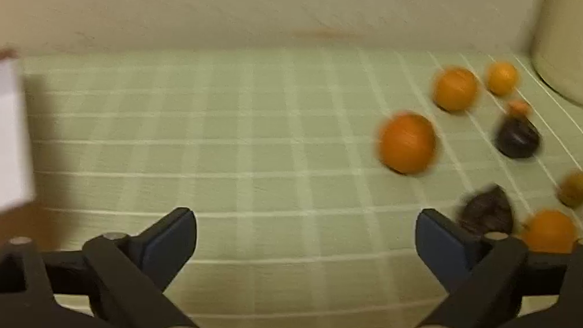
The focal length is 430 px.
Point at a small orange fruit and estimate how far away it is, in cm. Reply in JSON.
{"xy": [407, 141], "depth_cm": 26.5}
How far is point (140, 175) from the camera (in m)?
0.262
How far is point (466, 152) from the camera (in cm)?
30.4
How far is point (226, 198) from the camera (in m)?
0.252
